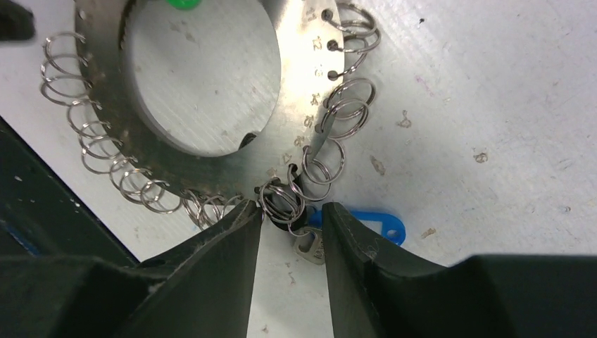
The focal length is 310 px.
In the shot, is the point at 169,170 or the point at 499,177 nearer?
the point at 499,177

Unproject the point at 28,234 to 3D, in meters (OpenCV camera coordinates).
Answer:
(-0.187, 0.046, 0.211)

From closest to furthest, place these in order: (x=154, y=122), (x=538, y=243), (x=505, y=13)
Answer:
1. (x=505, y=13)
2. (x=538, y=243)
3. (x=154, y=122)

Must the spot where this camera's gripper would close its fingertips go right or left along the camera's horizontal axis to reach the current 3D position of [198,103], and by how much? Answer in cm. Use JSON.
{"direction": "left", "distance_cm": 4.7}

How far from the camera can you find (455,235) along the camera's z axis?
0.485ft

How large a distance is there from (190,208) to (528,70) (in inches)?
6.92

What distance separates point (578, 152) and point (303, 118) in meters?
0.116

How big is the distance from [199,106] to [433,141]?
11.5cm

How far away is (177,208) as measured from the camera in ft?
0.585

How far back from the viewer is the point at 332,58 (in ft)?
0.409

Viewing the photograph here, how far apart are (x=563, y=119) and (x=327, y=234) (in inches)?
4.28

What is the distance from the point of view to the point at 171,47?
152mm

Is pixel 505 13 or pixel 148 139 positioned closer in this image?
pixel 505 13

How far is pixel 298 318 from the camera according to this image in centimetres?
18.2

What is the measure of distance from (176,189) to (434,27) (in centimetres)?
14.8

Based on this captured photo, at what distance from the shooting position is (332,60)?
125 mm

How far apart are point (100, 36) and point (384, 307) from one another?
0.180 m

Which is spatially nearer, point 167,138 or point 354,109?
point 354,109

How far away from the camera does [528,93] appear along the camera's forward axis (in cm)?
12.5

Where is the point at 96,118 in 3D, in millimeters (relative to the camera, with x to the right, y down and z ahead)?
(-114, -29, 174)

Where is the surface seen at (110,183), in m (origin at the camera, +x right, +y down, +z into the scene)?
(-0.113, 0.009, 0.184)

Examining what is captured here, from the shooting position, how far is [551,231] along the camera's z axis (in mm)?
138

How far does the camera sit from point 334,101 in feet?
0.425

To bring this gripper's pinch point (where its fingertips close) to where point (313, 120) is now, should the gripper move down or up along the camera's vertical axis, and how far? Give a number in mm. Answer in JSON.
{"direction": "up", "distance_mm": 39}

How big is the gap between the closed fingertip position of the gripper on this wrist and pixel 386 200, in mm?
47

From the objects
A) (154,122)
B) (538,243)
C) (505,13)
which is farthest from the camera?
(154,122)

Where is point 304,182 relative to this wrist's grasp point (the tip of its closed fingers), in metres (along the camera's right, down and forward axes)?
(0.007, -0.011, 0.007)
